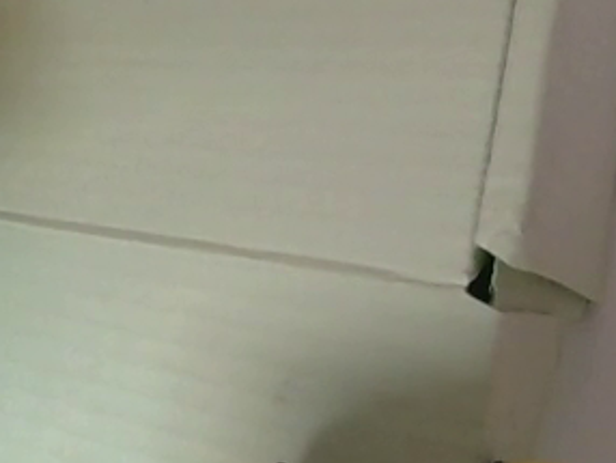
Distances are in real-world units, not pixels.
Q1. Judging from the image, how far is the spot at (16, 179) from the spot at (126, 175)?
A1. Around 2.1 cm, point to point.

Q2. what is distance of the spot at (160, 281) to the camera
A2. About 10.7 cm.

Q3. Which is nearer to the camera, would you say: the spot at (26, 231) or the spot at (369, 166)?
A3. The spot at (369, 166).

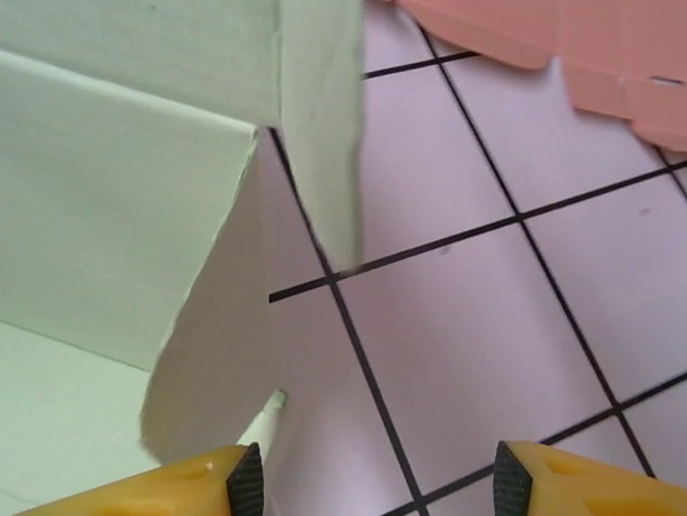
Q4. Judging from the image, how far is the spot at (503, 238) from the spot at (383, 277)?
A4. Around 6.4 cm, point to point.

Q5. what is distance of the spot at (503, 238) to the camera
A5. About 24.8 cm.

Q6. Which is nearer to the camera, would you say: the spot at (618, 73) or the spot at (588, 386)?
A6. The spot at (588, 386).

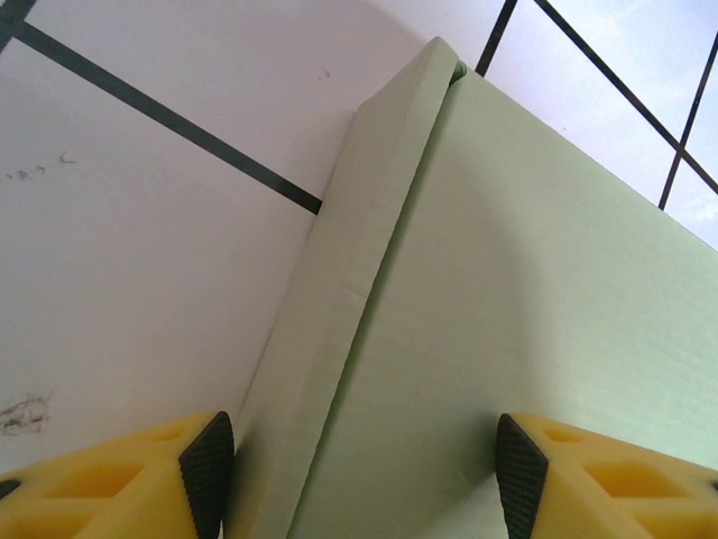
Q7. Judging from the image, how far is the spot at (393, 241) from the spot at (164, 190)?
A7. Around 5.5 cm, point to point.

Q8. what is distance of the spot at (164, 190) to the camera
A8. About 9.9 cm.

